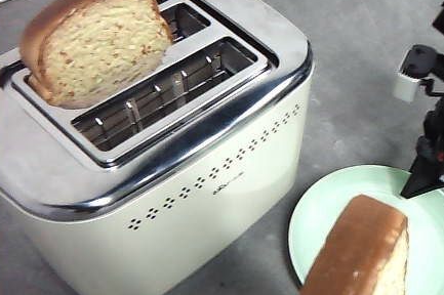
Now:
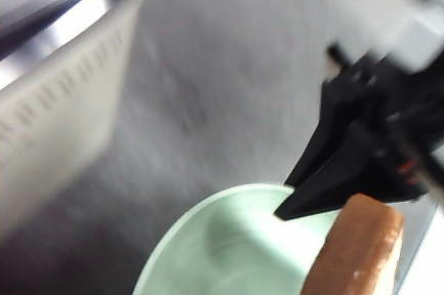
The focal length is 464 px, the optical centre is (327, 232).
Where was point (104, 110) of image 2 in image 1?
[289, 161]
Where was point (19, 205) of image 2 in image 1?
[235, 224]
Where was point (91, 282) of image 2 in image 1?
[275, 284]
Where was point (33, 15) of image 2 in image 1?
[248, 96]
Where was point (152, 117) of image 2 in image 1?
[325, 172]
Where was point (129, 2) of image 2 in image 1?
[304, 85]
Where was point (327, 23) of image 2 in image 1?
out of view
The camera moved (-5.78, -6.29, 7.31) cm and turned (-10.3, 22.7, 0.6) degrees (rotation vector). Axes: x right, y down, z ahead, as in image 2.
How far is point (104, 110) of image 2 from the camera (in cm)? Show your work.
Same point in image 1: (289, 161)
Lens distortion: small
With the camera's turn undone = (289, 161) rotated by (10.3, -22.7, -0.6) degrees = (77, 58)
Disparity in y = 58 − 110 = -52 px
Pixels from centre = 58 − 232 = -174 px
Depth = (focal length × move down − pixels from centre × move ahead) ÷ disparity = (464 × (-6.29) − (-174) × 7.31) ÷ (-52) = (-2918.56 − (-1271.94)) ÷ (-52) = -1646.62 ÷ (-52) = 31.7 cm
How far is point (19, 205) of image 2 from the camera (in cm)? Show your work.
Same point in image 1: (235, 224)
Lens distortion: small
With the camera's turn undone = (235, 224) rotated by (10.3, -22.7, -0.6) degrees = (9, 131)
Disparity in y = 131 − 205 = -74 px
Pixels from centre = 131 − 232 = -101 px
Depth = (focal length × move down − pixels from centre × move ahead) ÷ disparity = (464 × (-6.29) − (-101) × 7.31) ÷ (-74) = (-2918.56 − (-738.31)) ÷ (-74) = -2180.25 ÷ (-74) = 29.5 cm
